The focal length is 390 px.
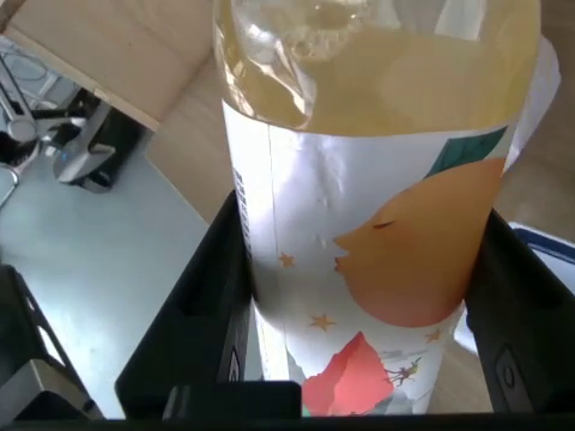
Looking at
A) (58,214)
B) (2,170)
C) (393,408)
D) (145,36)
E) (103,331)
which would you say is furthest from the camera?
(2,170)

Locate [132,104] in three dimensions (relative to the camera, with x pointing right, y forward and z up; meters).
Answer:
(-0.274, 0.714, 0.198)

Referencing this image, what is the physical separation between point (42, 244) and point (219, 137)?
6.930 ft

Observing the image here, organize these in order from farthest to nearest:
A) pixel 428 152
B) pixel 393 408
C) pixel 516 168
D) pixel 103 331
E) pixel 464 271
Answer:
pixel 103 331, pixel 516 168, pixel 393 408, pixel 464 271, pixel 428 152

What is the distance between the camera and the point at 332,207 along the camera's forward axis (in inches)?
3.05

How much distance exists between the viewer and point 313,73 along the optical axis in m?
0.066

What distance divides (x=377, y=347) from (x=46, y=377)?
39.5cm

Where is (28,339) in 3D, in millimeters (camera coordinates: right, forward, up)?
(-272, 430, -131)

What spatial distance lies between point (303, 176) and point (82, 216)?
2.370 meters

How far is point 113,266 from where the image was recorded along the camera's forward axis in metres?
1.878

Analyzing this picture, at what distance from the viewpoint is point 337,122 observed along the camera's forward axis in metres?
0.068

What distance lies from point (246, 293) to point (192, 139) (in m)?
0.587

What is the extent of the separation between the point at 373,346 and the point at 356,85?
70 mm

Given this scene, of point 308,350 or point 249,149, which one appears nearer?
point 249,149

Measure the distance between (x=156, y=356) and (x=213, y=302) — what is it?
17mm

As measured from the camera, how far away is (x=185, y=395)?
66 millimetres

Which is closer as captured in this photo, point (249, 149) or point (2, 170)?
point (249, 149)

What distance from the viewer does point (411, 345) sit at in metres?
0.106

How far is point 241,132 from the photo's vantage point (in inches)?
3.02

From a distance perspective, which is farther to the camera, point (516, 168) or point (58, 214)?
point (58, 214)

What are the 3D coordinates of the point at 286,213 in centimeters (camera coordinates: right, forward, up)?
(0.0, 8.1, 0.0)

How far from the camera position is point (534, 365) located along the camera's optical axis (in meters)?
0.071

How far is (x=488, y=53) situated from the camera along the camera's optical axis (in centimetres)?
6.6
